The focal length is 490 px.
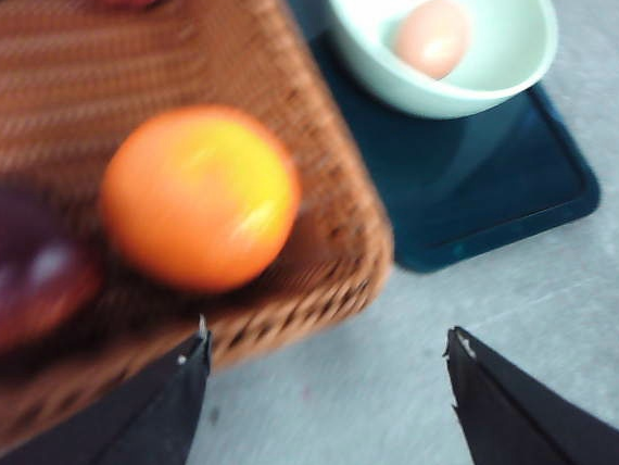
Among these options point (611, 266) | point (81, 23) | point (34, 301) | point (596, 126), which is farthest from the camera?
point (596, 126)

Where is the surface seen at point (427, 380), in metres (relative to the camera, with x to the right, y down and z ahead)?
(0.061, 0.076, 0.253)

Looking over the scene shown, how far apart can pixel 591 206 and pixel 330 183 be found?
20.0cm

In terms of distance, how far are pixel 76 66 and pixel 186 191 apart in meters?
0.125

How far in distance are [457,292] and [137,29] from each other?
229mm

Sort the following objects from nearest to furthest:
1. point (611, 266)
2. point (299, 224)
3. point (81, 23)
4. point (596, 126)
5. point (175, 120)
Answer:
point (175, 120)
point (299, 224)
point (81, 23)
point (611, 266)
point (596, 126)

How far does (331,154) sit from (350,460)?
14.1 centimetres

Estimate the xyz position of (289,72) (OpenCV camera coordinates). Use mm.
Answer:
(-9, -74, 228)

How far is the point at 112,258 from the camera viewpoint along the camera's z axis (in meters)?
0.227

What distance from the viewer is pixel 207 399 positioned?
0.226m

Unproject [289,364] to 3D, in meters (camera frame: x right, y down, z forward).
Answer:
(-0.010, 0.064, 0.239)

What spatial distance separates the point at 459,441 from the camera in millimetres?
246

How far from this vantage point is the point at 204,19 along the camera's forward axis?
10.64 inches

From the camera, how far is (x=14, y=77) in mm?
247

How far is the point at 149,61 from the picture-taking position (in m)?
0.269

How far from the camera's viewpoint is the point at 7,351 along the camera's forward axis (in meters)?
0.170

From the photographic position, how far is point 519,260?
293 millimetres

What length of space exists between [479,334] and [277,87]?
17.0 centimetres

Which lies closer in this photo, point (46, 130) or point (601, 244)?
point (46, 130)

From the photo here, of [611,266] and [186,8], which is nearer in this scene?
[186,8]

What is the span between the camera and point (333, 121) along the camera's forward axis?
0.222m

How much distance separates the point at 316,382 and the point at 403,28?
0.227 m
